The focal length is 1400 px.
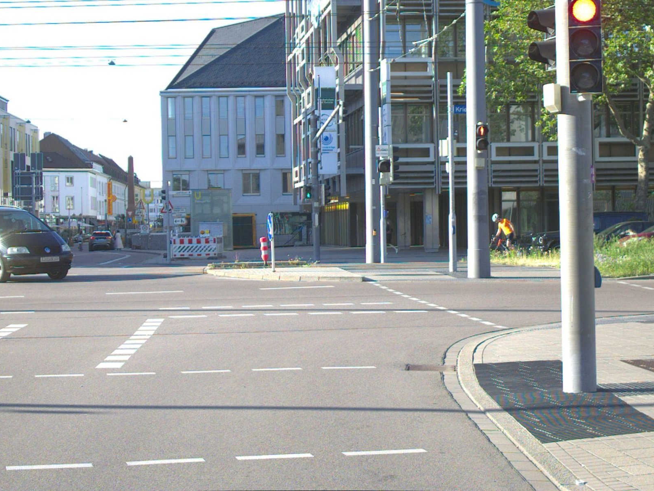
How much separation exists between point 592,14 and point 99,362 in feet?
152

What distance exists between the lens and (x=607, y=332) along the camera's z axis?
17939 millimetres

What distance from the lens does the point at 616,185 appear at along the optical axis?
235ft

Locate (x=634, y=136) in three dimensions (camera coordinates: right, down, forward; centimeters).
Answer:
(1621, -572, 7398)

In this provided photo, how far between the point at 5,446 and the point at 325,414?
2634mm

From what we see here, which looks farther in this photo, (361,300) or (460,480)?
(361,300)

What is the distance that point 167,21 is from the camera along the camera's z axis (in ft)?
122

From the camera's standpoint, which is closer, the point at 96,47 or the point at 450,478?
the point at 450,478

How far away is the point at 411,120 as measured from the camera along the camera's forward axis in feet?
238

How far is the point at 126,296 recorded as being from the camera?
25.6 m

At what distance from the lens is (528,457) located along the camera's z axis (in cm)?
894

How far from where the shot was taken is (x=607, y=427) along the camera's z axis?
9.77 m

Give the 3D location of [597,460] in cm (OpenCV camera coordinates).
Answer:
(169, 133, 876)

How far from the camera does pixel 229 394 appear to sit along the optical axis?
39.6ft

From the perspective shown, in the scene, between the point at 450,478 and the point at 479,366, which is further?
the point at 479,366

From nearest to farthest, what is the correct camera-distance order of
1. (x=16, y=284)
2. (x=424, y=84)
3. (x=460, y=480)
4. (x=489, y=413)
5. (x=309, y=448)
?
(x=460, y=480) < (x=309, y=448) < (x=489, y=413) < (x=16, y=284) < (x=424, y=84)

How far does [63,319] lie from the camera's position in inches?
814

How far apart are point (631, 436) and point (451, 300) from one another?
14.7 metres

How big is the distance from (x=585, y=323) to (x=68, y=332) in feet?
23.7

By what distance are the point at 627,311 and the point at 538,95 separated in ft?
131

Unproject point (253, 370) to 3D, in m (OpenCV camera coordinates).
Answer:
(-0.73, 1.22, 13.80)

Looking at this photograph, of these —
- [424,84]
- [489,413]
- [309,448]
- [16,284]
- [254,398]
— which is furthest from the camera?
[424,84]

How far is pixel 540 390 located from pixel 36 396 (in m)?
4.30
